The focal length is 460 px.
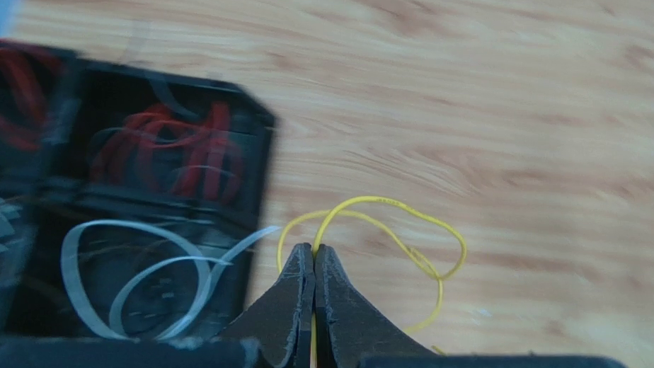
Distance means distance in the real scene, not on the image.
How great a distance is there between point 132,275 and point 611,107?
568mm

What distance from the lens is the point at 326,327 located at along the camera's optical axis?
3.24 inches

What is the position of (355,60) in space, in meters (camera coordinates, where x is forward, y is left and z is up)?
(0.529, -0.032, 0.140)

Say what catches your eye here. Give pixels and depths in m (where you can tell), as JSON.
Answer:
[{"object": "yellow cable", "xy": [370, 199]}, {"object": "black tray", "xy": [175, 82], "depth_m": 0.402}]

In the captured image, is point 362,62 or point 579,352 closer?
point 579,352

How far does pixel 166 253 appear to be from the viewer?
42.4cm

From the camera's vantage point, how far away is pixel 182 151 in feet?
1.503

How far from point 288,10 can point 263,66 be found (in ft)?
0.268

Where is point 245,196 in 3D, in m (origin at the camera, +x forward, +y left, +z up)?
(0.414, 0.073, -0.011)

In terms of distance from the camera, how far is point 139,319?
40.1 centimetres

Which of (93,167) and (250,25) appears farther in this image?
(250,25)

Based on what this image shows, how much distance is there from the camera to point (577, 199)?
1.675 ft

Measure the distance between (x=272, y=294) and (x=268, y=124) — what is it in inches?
13.98

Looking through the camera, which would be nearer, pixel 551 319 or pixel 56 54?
pixel 56 54

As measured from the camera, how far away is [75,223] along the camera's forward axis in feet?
1.335

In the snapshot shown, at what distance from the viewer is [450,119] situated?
52.1 centimetres

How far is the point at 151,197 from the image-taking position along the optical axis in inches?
14.27
